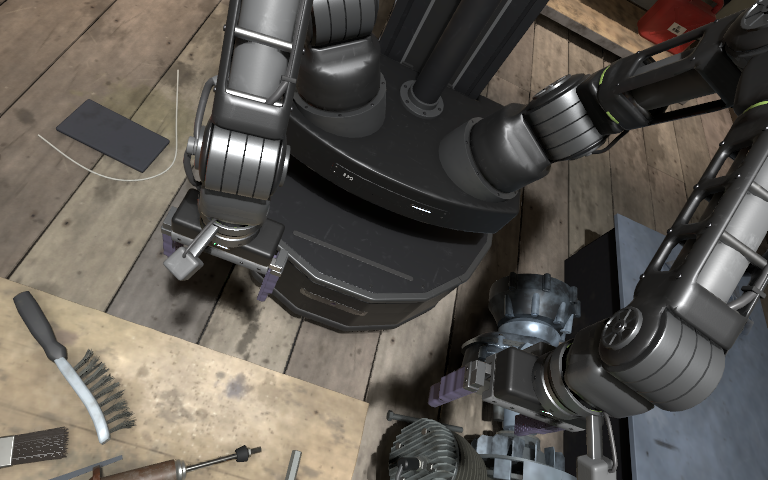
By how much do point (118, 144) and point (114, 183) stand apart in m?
0.102

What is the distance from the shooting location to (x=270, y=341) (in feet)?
3.373

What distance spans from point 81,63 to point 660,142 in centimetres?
211.2

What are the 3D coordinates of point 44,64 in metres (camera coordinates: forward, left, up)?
(1.140, 0.820, 0.424)

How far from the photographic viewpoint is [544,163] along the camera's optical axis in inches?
29.73

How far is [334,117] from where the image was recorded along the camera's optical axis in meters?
0.737

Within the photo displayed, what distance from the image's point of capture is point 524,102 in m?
1.792

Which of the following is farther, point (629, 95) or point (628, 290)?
point (628, 290)

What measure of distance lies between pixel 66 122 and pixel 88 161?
0.355ft

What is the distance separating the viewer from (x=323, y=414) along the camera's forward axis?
2.506 ft

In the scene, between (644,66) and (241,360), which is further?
(241,360)

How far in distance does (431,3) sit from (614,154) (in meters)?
1.328

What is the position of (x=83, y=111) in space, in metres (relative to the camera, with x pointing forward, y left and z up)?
(1.107, 0.705, 0.301)

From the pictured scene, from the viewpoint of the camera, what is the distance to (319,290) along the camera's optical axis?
35.43 inches

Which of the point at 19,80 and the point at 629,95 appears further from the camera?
the point at 19,80

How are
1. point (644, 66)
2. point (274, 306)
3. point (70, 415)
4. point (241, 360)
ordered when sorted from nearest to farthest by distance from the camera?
point (644, 66) → point (70, 415) → point (241, 360) → point (274, 306)

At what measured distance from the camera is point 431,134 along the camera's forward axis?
0.850 metres

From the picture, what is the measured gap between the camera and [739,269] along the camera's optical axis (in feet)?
1.171

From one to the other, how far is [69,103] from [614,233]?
142.1 cm

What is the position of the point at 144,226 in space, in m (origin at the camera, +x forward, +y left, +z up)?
(1.045, 0.530, 0.030)

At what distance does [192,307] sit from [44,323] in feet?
1.143

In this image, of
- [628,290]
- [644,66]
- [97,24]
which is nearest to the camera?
[644,66]

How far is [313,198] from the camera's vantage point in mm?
939
